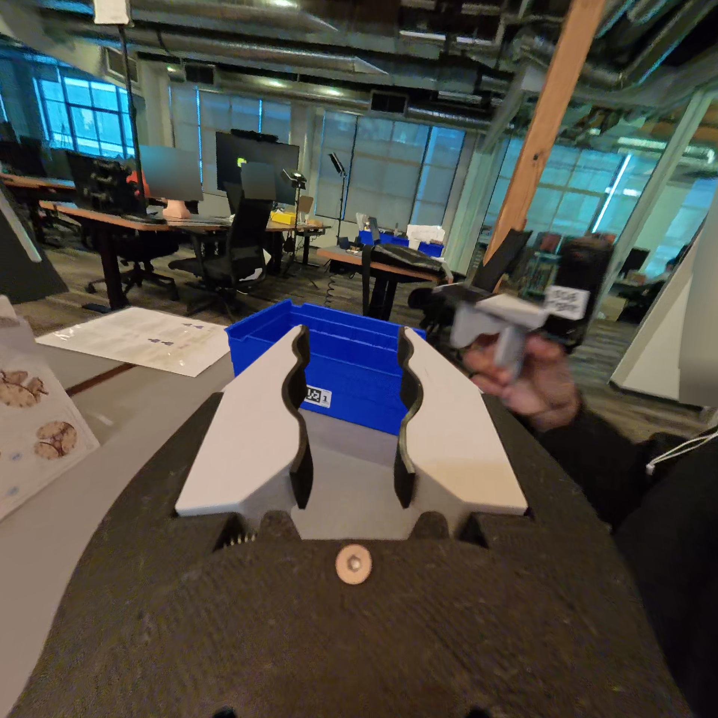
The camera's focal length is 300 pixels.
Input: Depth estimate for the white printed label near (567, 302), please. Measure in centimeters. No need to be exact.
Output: 31 cm
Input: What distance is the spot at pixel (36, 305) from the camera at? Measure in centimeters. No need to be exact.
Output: 212 cm
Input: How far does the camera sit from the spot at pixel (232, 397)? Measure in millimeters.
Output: 91 mm
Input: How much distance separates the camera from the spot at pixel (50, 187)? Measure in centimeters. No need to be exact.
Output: 308 cm
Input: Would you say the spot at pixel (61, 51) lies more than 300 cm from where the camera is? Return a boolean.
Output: true
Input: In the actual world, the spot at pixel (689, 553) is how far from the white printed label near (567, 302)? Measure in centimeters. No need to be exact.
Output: 22 cm
